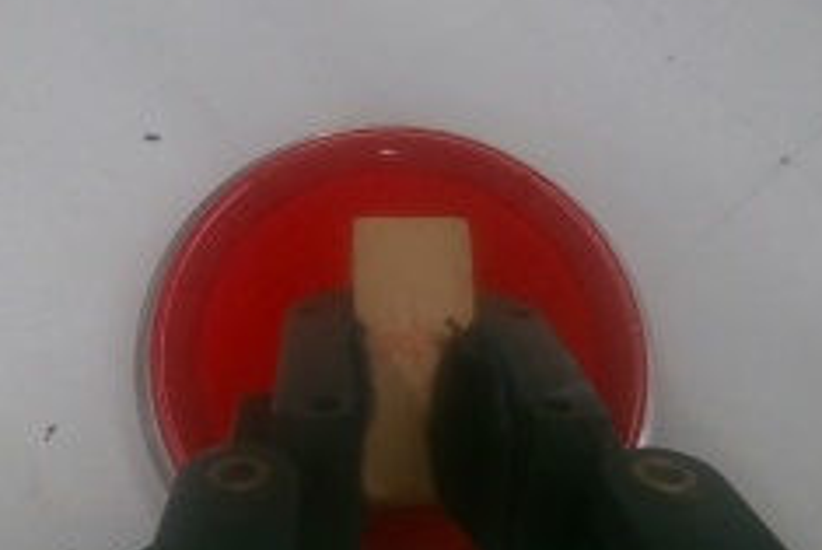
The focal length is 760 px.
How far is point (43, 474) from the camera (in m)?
0.12
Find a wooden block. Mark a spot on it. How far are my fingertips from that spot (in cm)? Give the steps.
Where the fingertips would meet: at (404, 394), depth ≈ 11.2 cm
Wooden block: at (411, 253), depth ≈ 9.8 cm
Ahead = object depth − fingertip depth = 9.8 − 11.2 = -1.4 cm
Right of the fingertips ≈ 0.0 cm
Down from the fingertips ≈ -1.9 cm
Total distance = √(ahead² + right² + down²) = √((-1.4)² + 0.0² + (-1.9)²) = 2.4 cm
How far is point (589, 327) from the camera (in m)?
0.12
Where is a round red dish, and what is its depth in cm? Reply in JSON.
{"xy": [260, 250], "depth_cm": 12.2}
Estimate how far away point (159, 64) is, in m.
0.15
